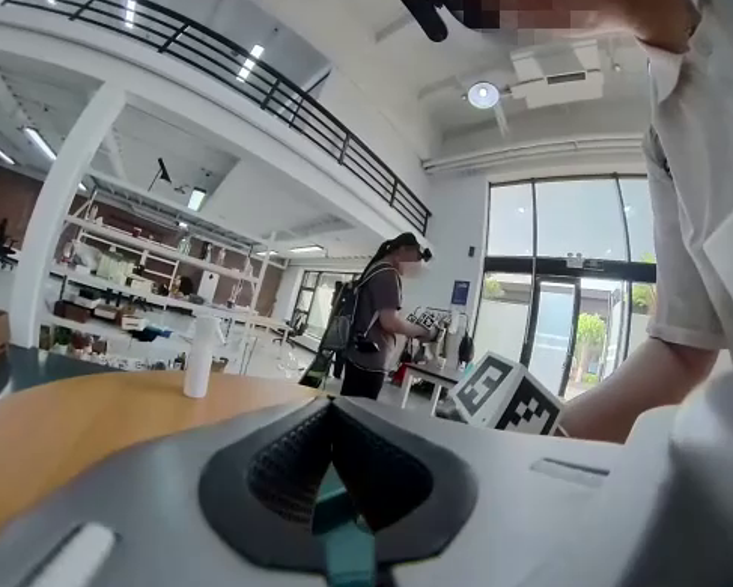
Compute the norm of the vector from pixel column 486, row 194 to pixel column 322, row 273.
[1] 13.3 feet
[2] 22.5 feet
[1] 13.3 feet
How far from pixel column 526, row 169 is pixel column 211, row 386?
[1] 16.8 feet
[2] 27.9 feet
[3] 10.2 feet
[1] 16.8 feet
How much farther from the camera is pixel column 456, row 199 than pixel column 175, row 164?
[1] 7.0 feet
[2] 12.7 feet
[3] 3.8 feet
[1] 7.0 feet
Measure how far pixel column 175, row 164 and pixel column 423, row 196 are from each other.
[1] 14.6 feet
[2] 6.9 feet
[1] 14.6 feet
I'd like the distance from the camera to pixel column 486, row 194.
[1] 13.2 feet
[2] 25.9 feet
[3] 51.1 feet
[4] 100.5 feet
[1] 13.2 feet
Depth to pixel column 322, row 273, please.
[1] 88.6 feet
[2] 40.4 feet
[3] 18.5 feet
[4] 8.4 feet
[3] 18.5 feet
